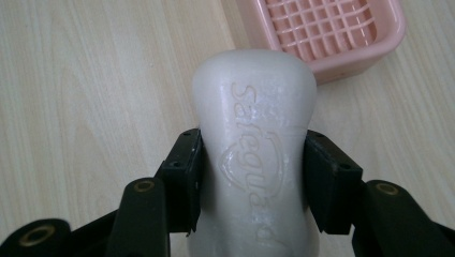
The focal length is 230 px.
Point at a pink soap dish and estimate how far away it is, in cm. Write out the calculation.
Location: (304, 24)
Opposite edges: (250, 42), (399, 42)
Size in pixels = 399 − 250 = 149 px
Actual size ≈ 8.9 cm
Depth = focal length × actual size / size in pixels = 230 × 8.9 / 149 = 13.7 cm
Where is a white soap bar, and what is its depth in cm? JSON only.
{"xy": [254, 84], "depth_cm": 7.5}
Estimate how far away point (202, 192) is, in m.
0.080
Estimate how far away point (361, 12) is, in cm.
15.2
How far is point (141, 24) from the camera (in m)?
0.170
